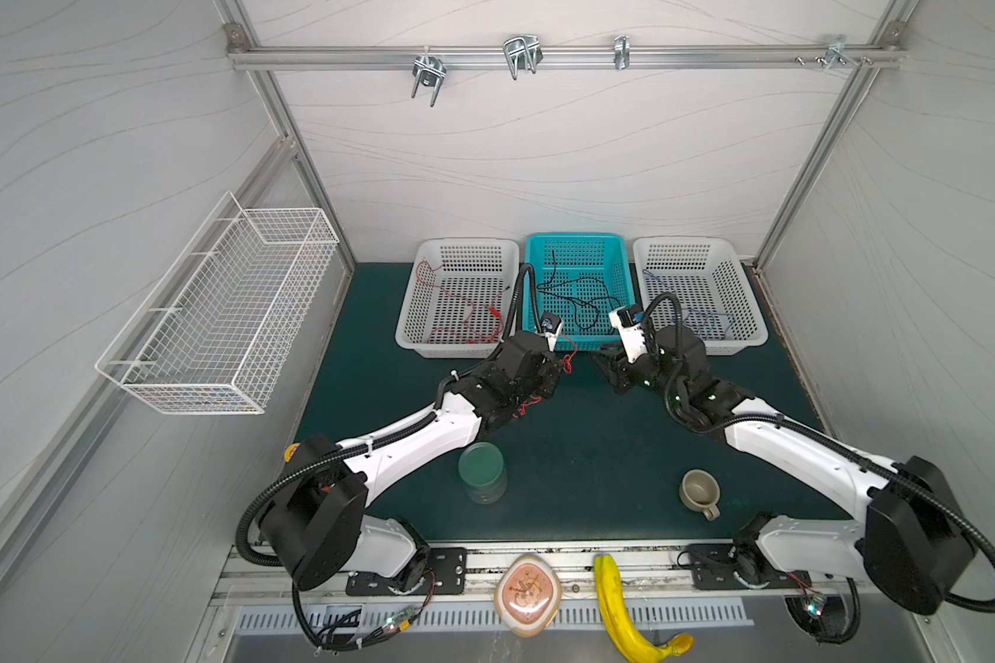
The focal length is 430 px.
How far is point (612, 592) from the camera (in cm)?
68.4
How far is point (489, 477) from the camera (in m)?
0.749
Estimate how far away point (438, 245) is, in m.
1.160
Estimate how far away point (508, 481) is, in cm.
84.4
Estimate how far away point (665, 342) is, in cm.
63.1
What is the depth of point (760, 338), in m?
0.948
